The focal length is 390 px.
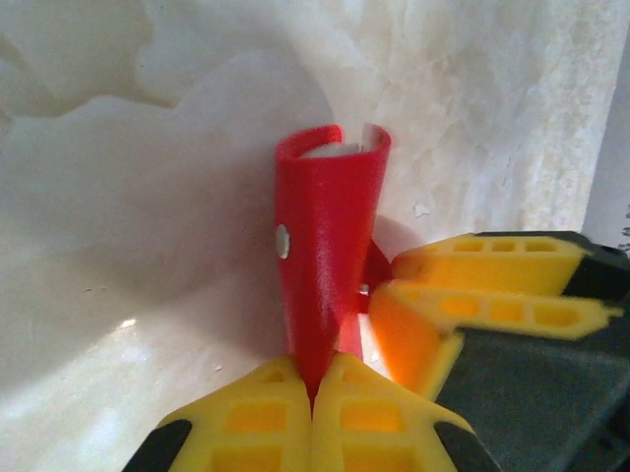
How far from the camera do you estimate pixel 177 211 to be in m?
0.10

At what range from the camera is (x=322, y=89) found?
0.431 ft

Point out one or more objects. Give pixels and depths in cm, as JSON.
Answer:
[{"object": "red holder", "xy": [325, 247], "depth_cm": 8.1}]

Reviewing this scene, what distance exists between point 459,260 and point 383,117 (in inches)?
2.56

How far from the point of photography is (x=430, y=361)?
3.98 inches

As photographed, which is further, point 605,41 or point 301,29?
point 605,41

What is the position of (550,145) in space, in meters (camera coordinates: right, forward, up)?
(0.209, 0.331, 0.081)

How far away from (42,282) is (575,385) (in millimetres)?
122

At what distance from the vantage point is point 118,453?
0.355 ft

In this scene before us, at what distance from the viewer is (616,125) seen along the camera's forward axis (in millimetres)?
503

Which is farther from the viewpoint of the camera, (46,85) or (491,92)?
(491,92)

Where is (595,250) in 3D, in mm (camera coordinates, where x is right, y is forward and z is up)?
(98, 131, -4)

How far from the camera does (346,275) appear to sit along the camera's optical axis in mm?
85

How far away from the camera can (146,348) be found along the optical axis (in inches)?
4.22

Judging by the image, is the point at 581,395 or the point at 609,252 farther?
the point at 609,252

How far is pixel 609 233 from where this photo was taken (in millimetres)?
551

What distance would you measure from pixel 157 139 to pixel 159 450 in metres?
0.07

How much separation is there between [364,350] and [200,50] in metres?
0.15
